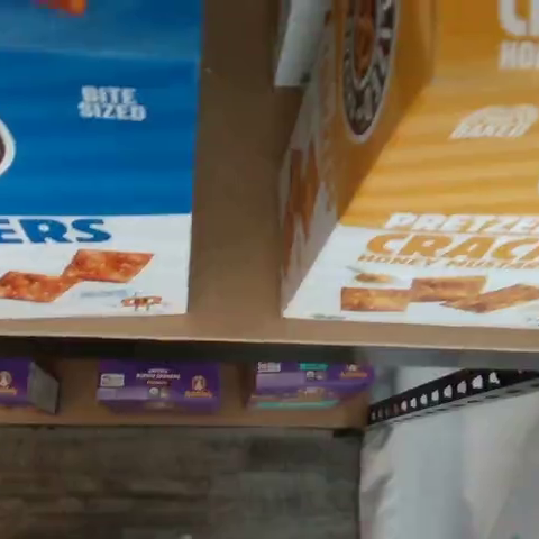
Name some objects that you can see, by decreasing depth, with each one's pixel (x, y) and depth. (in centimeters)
1. purple snack box: [293, 385]; 78.5 cm
2. purple snack box: [124, 385]; 76.4 cm

